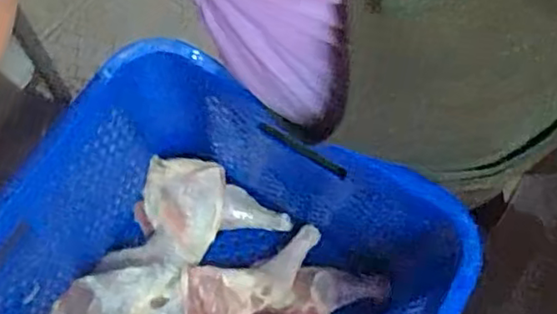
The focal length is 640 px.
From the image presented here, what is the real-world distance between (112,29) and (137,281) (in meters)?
1.116

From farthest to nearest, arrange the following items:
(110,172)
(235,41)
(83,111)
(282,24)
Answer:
(110,172), (83,111), (235,41), (282,24)

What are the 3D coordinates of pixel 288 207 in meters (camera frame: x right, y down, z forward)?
(0.013, 0.063, 0.802)

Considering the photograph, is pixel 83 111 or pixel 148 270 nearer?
pixel 83 111

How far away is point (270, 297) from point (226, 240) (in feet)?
0.331

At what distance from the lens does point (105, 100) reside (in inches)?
22.86

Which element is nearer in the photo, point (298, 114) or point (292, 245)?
point (298, 114)

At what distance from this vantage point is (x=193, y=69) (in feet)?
1.981

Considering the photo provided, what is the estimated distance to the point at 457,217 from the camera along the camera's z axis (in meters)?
0.531

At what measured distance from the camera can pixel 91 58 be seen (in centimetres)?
167.3

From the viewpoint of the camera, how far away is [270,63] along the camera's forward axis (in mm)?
431

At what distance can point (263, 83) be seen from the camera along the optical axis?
46.3 centimetres

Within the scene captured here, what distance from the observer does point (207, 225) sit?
792 mm

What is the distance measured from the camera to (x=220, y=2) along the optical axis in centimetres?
40.7

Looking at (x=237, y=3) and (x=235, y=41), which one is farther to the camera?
(x=235, y=41)

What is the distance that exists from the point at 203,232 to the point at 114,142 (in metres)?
0.196

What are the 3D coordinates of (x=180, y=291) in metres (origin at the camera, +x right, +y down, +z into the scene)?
(-0.117, 0.160, 0.769)

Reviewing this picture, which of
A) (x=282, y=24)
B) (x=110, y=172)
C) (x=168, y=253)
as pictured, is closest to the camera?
(x=282, y=24)

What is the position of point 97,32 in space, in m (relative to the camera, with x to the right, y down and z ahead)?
(-0.477, -0.330, 1.681)

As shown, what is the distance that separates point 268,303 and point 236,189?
150 mm

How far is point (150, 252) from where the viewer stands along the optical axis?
2.537 ft

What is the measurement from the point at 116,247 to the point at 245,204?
16.8 centimetres

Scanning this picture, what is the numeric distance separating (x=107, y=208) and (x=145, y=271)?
0.278 ft
